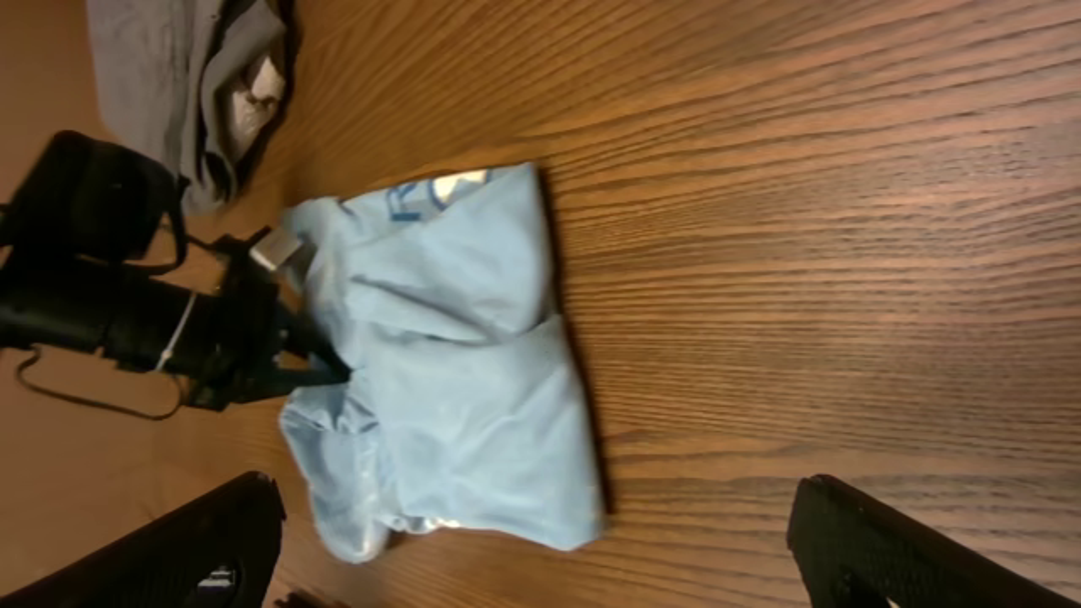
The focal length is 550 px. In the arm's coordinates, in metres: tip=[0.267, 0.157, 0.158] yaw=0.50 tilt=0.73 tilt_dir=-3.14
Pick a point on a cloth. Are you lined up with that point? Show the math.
Cloth: at (441, 445)
Spot straight below the gripper: (790, 355)
Gap right in the image: about -0.184 m
Gap up in the image: about -0.074 m
Image right, in the arm's axes = (cos(yaw), sin(yaw)) = (cos(0.50), sin(0.50)) = (0.878, 0.479)
Image up, in the arm's axes = (-sin(yaw), cos(yaw)) = (-0.479, 0.878)
Move = gap right * image right + gap up * image up = -0.184 * (0.878, 0.479) + (-0.074) * (-0.479, 0.878) = (-0.126, -0.153) m
Target = tip + move = (0.267, 0.157) + (-0.126, -0.153) = (0.141, 0.004) m
Distance to move = sqrt((-0.126)^2 + (-0.153)^2) = 0.198 m
Lined up (within 0.02 m)? 0.198 >= 0.02, so no
